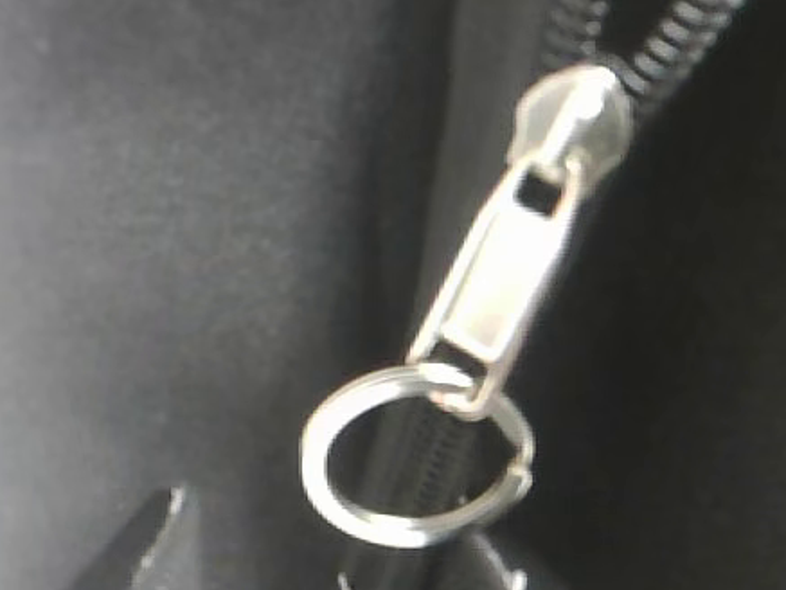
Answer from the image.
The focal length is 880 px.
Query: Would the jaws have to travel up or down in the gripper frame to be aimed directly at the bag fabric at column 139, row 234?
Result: up
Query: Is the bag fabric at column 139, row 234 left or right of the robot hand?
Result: left
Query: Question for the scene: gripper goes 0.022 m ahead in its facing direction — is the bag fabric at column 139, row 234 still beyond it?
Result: no
